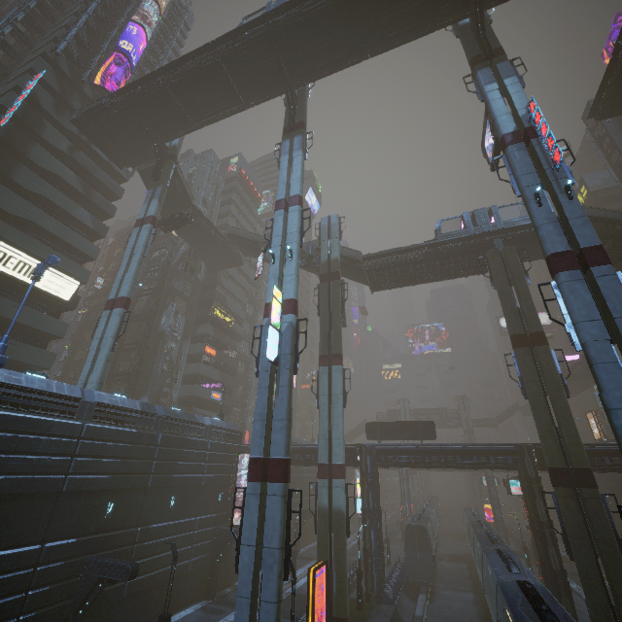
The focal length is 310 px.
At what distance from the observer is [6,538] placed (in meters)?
15.0

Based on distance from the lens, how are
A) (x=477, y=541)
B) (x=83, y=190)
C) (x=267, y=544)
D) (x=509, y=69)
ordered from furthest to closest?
(x=83, y=190) > (x=477, y=541) > (x=509, y=69) > (x=267, y=544)

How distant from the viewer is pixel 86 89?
35062 mm

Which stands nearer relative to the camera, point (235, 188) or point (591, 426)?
point (591, 426)

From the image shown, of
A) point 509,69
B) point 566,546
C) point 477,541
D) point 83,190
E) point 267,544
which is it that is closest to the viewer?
point 267,544

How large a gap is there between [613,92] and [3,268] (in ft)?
182

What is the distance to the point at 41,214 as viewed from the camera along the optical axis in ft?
94.9

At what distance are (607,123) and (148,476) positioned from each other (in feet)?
235

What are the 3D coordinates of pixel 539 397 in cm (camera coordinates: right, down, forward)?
(1568, 596, 2131)

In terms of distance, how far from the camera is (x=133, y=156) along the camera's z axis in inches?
1404

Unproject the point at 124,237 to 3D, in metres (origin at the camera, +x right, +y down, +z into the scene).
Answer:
(-32.17, -12.68, 53.75)

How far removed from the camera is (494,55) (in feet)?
72.6

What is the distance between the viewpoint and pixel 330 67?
1075 inches

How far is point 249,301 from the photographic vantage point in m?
60.8

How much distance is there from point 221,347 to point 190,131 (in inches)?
1151

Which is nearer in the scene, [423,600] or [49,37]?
[423,600]

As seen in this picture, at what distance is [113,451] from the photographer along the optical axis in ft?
66.4

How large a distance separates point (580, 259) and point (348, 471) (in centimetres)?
6564

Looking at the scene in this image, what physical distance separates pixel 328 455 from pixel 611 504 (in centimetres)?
4284

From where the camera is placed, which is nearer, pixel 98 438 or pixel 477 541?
pixel 98 438

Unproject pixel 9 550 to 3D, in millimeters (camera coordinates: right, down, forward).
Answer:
(-14486, 11501, 14930)

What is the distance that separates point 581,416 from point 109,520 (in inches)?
4035

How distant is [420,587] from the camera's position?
30.7m
